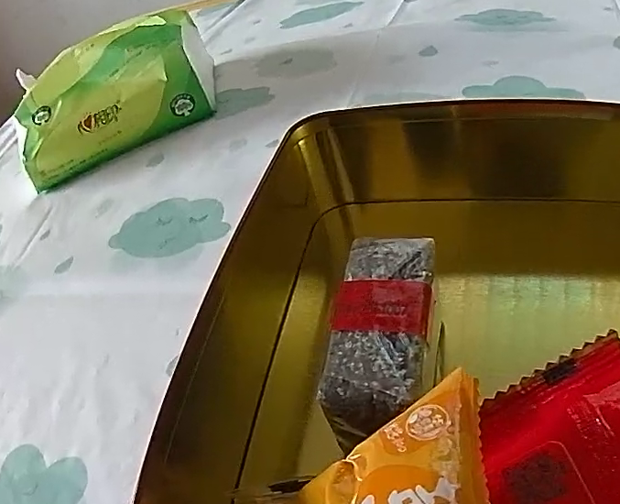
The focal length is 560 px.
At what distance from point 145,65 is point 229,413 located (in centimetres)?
25.2

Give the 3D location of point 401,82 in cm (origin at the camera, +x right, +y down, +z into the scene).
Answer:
(5.0, -10.2, 32.4)

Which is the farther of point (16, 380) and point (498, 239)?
point (16, 380)

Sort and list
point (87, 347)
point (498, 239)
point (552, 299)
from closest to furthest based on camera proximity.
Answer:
point (552, 299)
point (498, 239)
point (87, 347)

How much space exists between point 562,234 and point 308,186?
101 millimetres

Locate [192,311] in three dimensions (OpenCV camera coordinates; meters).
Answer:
(-0.049, 0.023, 0.232)

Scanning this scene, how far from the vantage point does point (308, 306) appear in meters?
0.21

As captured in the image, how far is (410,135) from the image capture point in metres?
0.21

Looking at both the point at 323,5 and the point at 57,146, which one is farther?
the point at 323,5

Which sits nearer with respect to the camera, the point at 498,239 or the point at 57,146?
the point at 498,239

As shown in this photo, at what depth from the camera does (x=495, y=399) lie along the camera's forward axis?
13.5cm

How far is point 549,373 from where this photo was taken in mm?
135

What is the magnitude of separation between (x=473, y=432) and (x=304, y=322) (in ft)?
0.34

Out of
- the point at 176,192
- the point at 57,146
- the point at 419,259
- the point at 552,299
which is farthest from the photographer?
the point at 57,146

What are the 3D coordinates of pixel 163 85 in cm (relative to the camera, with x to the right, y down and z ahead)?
(-9.1, -10.5, 33.3)

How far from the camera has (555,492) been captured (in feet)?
0.36

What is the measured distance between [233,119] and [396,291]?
0.22m

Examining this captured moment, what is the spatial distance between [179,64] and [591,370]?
291 millimetres

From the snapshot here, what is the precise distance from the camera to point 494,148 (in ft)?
0.68

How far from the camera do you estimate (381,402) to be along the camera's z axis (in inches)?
5.31

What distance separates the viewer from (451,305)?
7.74 inches

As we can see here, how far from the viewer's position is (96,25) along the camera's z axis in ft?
4.73

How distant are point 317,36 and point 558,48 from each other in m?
0.18
